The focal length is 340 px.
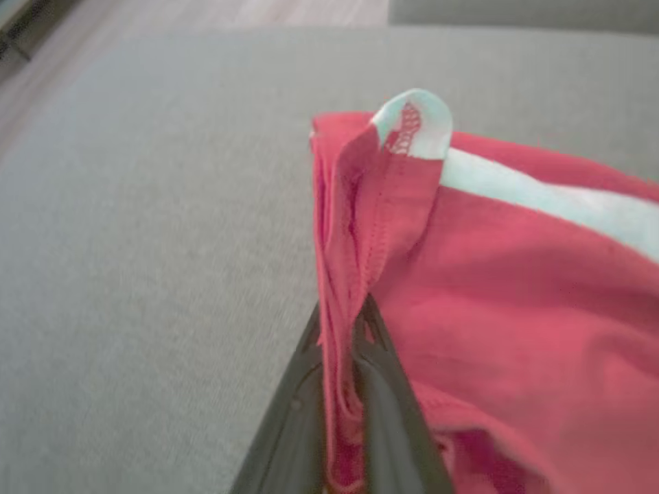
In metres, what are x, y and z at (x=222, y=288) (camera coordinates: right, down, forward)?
(-0.066, 0.026, 0.210)

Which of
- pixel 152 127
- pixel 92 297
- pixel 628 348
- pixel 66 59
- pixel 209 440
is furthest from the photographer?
pixel 66 59

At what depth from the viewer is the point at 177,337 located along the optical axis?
0.21 meters

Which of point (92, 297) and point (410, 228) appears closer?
point (410, 228)

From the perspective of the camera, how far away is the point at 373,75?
10.22 inches

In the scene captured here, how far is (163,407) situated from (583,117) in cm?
29.3

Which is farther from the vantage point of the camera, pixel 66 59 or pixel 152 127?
pixel 66 59

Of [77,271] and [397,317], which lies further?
[77,271]

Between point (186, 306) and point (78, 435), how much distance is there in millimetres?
110

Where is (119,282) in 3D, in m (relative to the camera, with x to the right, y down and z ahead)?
(-0.149, 0.025, 0.243)

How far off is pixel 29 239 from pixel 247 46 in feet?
0.88

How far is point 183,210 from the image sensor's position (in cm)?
25.2

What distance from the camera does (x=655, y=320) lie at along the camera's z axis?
10.3 cm

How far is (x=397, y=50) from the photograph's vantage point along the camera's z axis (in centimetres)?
26.7

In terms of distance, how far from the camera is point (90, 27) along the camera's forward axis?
147.5 cm

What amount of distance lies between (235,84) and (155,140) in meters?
0.09

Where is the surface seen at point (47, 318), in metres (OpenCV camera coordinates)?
(-0.216, 0.055, 0.256)

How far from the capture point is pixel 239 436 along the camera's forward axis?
0.17 metres

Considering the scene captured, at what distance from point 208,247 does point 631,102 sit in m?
0.27

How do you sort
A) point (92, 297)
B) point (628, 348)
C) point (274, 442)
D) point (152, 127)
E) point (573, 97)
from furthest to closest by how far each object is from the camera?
point (152, 127), point (92, 297), point (573, 97), point (628, 348), point (274, 442)

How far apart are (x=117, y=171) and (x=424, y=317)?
0.30m

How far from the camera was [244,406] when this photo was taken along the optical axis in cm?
17.5

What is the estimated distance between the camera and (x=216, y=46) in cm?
35.7
